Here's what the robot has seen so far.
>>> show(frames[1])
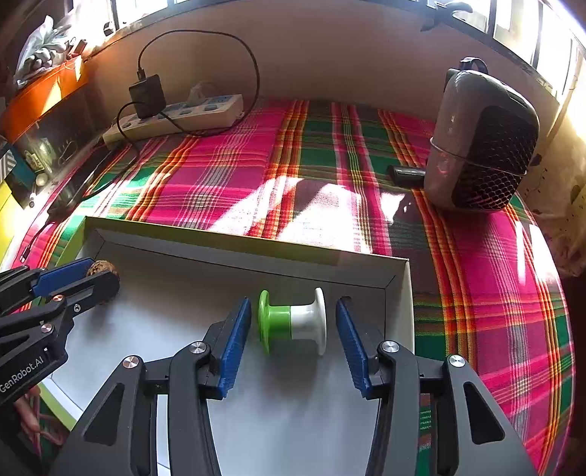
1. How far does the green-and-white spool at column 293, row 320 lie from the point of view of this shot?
0.103 meters.
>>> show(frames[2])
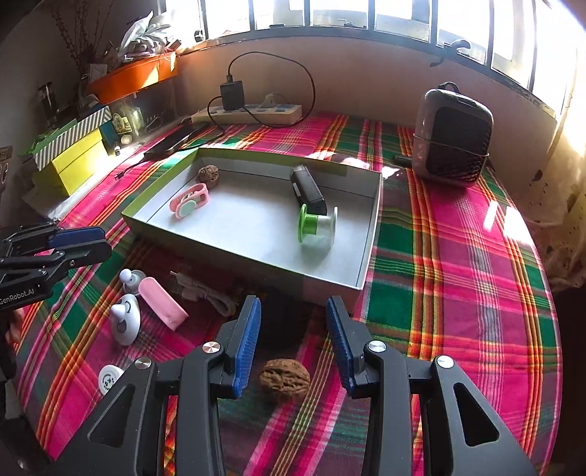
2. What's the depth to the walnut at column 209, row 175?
0.253 meters.
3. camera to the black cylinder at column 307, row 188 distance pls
0.219 meters.
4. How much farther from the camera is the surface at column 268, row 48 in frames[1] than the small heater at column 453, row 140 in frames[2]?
0.054 meters.
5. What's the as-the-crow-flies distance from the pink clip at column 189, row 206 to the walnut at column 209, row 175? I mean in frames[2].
0.046 meters.
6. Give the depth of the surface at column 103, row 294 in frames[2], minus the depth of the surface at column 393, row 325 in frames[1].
0.060 meters.
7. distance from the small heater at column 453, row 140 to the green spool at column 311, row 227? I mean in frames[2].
0.223 meters.
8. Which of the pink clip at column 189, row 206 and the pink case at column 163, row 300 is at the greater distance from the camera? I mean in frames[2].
The pink clip.
